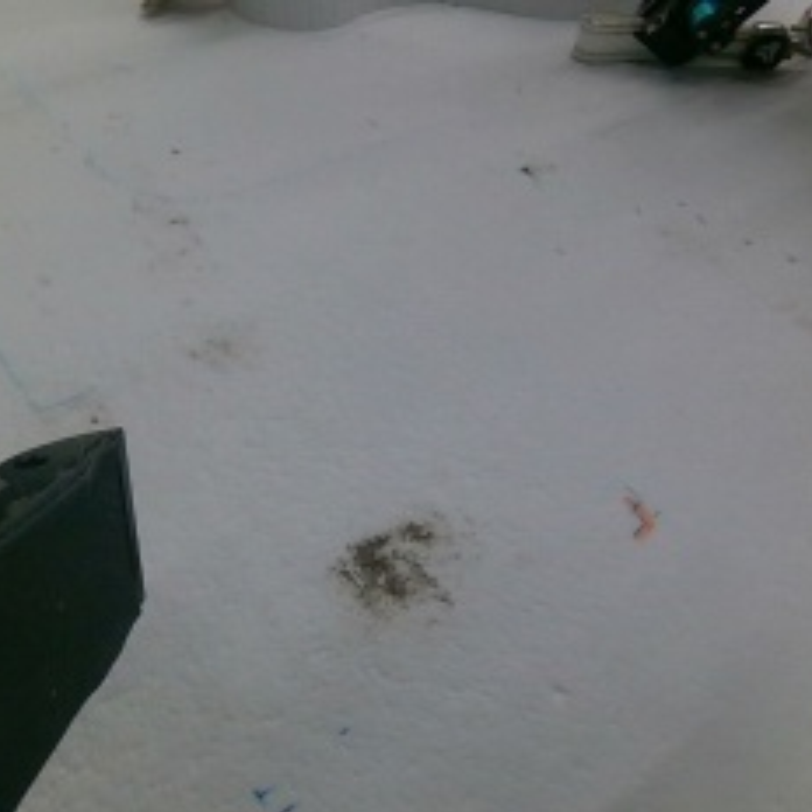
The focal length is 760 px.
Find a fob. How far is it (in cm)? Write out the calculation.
Position in the image: (684, 40)
Opposite edges: (638, 33), (736, 33)
Size in the image = 736 - 638 = 98 px
Physical size ≈ 4.1 cm
Distance from the camera = focal length × physical size / size in the image = 760 × 4.1 / 98 = 31.8 cm
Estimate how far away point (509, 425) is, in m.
0.179
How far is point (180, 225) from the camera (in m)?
0.218
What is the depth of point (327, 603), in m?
0.145
